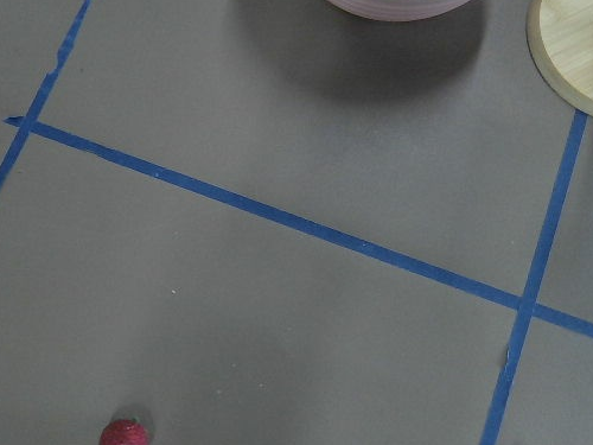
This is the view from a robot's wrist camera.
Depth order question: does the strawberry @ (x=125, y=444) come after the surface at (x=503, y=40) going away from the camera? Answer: no
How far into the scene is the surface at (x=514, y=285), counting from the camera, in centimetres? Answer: I'd estimate 40.4 centimetres.
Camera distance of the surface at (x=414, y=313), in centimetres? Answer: It's roughly 39.8 centimetres from the lens.
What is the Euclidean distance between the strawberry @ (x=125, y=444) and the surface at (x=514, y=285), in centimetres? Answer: Just about 29.0 centimetres.
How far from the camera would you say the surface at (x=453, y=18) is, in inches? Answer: I'd say 17.5 inches.
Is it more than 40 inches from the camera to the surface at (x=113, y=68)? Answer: no
